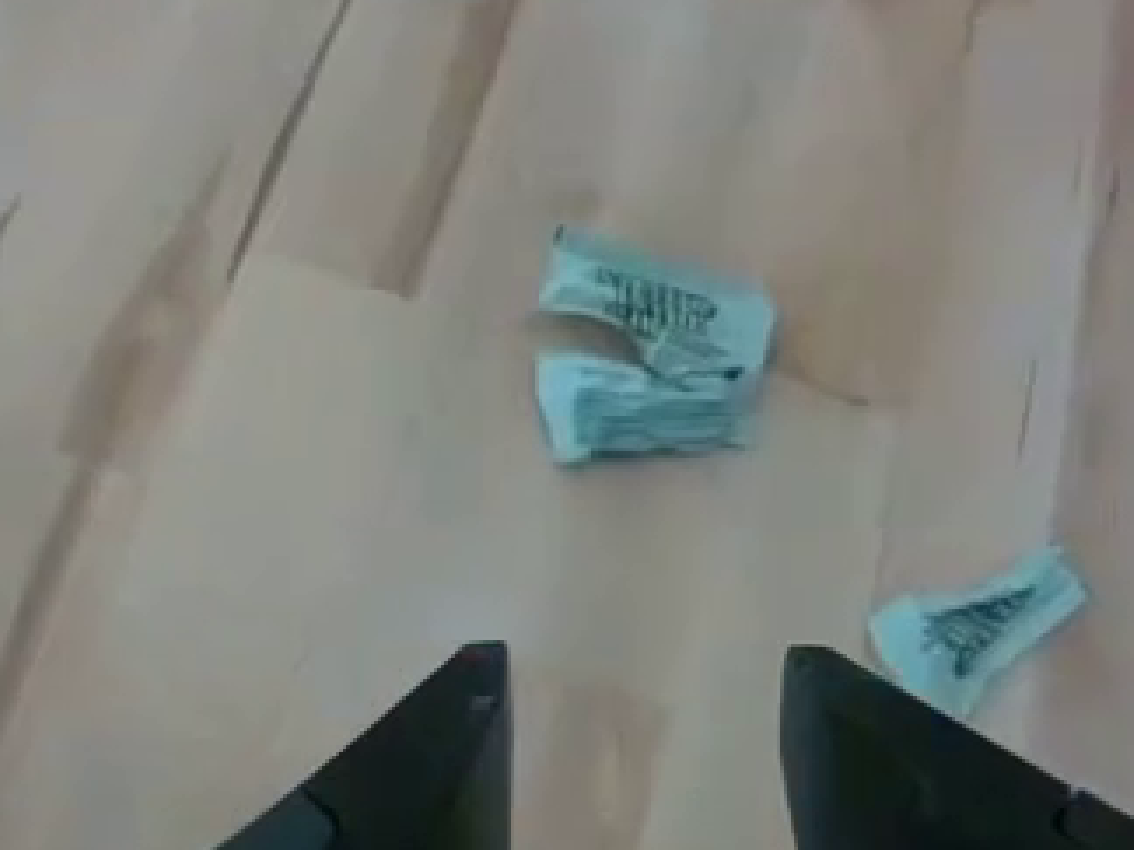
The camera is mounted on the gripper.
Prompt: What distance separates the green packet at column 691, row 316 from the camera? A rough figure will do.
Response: Close to 295 mm.

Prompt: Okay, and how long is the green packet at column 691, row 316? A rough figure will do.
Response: close to 61 mm

